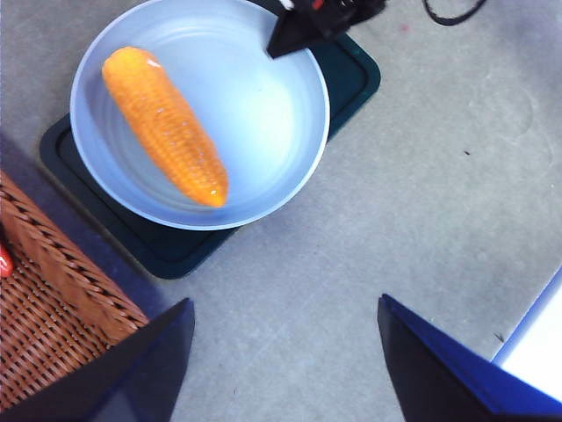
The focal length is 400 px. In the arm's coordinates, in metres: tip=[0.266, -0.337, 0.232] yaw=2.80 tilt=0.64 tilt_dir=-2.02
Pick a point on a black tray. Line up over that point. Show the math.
Black tray: at (351, 79)
Spot straight below the gripper: (271, 317)
Offset right in the image: about 0.074 m
Offset up in the image: about 0.215 m
Image right, in the arm's axes = (cos(yaw), sin(yaw)) = (cos(2.80), sin(2.80)) = (-0.942, 0.335)
Image up, in the arm's axes = (-sin(yaw), cos(yaw)) = (-0.335, -0.942)
Move = offset right * image right + offset up * image up = 0.074 * (-0.942, 0.335) + 0.215 * (-0.335, -0.942) = (-0.142, -0.178) m
Target = tip + move = (0.266, -0.337) + (-0.142, -0.178) = (0.124, -0.515) m
Length of the move = sqrt((-0.142)^2 + (-0.178)^2) = 0.228 m
Lined up before the move (within 0.02 m)? 0.228 >= 0.02, so no
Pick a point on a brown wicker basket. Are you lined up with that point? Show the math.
Brown wicker basket: at (44, 308)
Spot straight below the gripper: (271, 317)
Offset right in the image: about -0.170 m
Offset up in the image: about 0.009 m
Image right, in the arm's axes = (cos(yaw), sin(yaw)) = (cos(2.80), sin(2.80)) = (-0.942, 0.335)
Image up, in the arm's axes = (-sin(yaw), cos(yaw)) = (-0.335, -0.942)
Move = offset right * image right + offset up * image up = -0.170 * (-0.942, 0.335) + 0.009 * (-0.335, -0.942) = (0.157, -0.065) m
Target = tip + move = (0.266, -0.337) + (0.157, -0.065) = (0.423, -0.402) m
Length of the move = sqrt(0.157^2 + (-0.065)^2) = 0.170 m
Lined up (within 0.02 m)? 0.170 >= 0.02, so no
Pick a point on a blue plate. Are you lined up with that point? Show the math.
Blue plate: at (264, 115)
Spot straight below the gripper: (271, 317)
Offset right in the image: about -0.007 m
Offset up in the image: about 0.175 m
Image right, in the arm's axes = (cos(yaw), sin(yaw)) = (cos(2.80), sin(2.80)) = (-0.942, 0.335)
Image up, in the arm's axes = (-sin(yaw), cos(yaw)) = (-0.335, -0.942)
Move = offset right * image right + offset up * image up = -0.007 * (-0.942, 0.335) + 0.175 * (-0.335, -0.942) = (-0.052, -0.167) m
Target = tip + move = (0.266, -0.337) + (-0.052, -0.167) = (0.214, -0.504) m
Length of the move = sqrt((-0.052)^2 + (-0.167)^2) = 0.175 m
Lined up (within 0.02 m)? 0.175 >= 0.02, so no
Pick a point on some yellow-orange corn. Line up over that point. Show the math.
Yellow-orange corn: at (165, 126)
Spot straight below the gripper: (271, 317)
Offset right in the image: about -0.080 m
Offset up in the image: about 0.136 m
Image right, in the arm's axes = (cos(yaw), sin(yaw)) = (cos(2.80), sin(2.80)) = (-0.942, 0.335)
Image up, in the arm's axes = (-sin(yaw), cos(yaw)) = (-0.335, -0.942)
Move = offset right * image right + offset up * image up = -0.080 * (-0.942, 0.335) + 0.136 * (-0.335, -0.942) = (0.030, -0.155) m
Target = tip + move = (0.266, -0.337) + (0.030, -0.155) = (0.296, -0.492) m
Length of the move = sqrt(0.030^2 + (-0.155)^2) = 0.158 m
Lined up before the move (within 0.02 m)? 0.158 >= 0.02, so no
